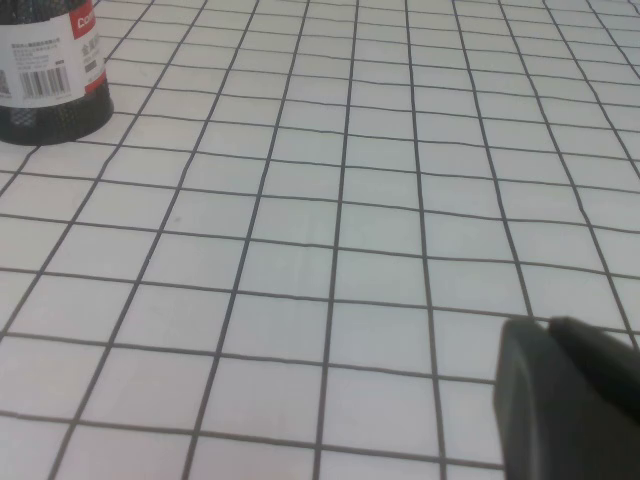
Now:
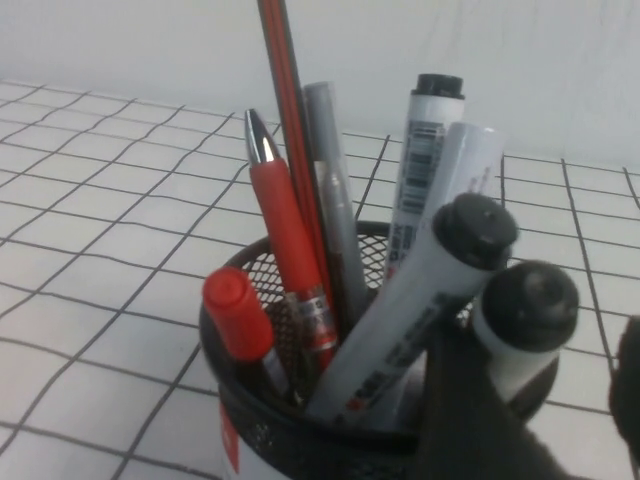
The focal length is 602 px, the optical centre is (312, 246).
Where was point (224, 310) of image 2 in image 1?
out of view
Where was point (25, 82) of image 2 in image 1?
out of view
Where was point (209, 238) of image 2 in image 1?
out of view
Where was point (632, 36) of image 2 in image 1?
out of view
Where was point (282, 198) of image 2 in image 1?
out of view
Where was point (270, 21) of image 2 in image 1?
out of view
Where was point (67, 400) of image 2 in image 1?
out of view
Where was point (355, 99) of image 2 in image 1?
out of view
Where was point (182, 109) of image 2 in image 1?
out of view
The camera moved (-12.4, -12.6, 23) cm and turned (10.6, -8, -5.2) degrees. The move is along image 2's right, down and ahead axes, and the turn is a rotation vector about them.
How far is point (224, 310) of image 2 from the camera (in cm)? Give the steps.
Same point in image 1: out of view, so can't triangulate
Depth ≈ 11.5 cm
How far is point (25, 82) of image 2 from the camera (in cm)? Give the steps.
Same point in image 1: out of view, so can't triangulate
Depth ≈ 60.7 cm
